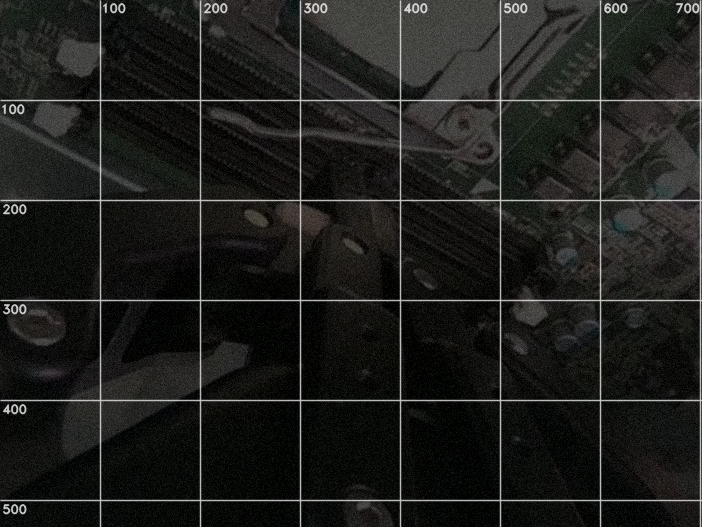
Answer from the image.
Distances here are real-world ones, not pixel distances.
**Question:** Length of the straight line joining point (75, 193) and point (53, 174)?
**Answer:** approximately 0.8 centimetres

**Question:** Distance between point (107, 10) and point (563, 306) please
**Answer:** approximately 16.6 centimetres

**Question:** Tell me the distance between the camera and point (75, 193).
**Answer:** approximately 17.7 centimetres

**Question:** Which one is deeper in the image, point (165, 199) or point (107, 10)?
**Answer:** point (107, 10)

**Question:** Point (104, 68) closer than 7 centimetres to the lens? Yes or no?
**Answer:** no

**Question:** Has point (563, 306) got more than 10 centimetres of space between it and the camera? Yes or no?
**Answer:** yes

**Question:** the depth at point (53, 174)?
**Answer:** approximately 17.7 centimetres

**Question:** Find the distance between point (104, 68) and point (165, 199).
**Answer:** approximately 8.0 centimetres

